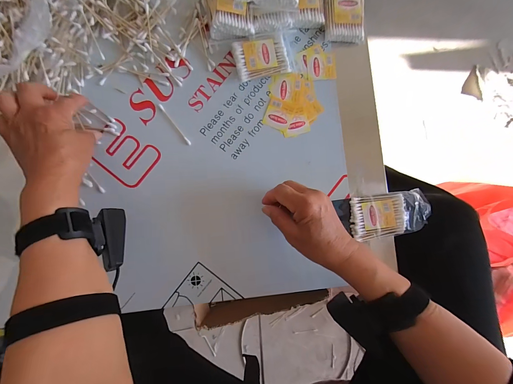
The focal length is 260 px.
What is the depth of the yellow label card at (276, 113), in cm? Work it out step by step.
Opposite edges: (282, 100), (273, 128)
True span ≈ 4.3 cm
Span in pixels = sqrt((282 - 273)^2 + (128 - 100)^2) = 29 px
Distance = focal length * true span / span in pixels = 260 * 4.3 / 29 = 38.6 cm
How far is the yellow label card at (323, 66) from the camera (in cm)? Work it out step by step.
Opposite edges: (307, 66), (335, 66)
True span ≈ 4.2 cm
Span in pixels = 335 - 307 = 28 px
Distance = focal length * true span / span in pixels = 260 * 4.2 / 28 = 39.0 cm
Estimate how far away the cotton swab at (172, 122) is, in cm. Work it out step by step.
Opposite edges: (158, 103), (190, 145)
True span ≈ 7.6 cm
Span in pixels = sqrt((190 - 158)^2 + (145 - 103)^2) = 53 px
Distance = focal length * true span / span in pixels = 260 * 7.6 / 53 = 37.3 cm
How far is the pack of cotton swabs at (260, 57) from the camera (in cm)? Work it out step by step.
Opposite edges: (235, 63), (286, 51)
True span ≈ 7.7 cm
Span in pixels = sqrt((286 - 235)^2 + (63 - 51)^2) = 52 px
Distance = focal length * true span / span in pixels = 260 * 7.7 / 52 = 38.5 cm
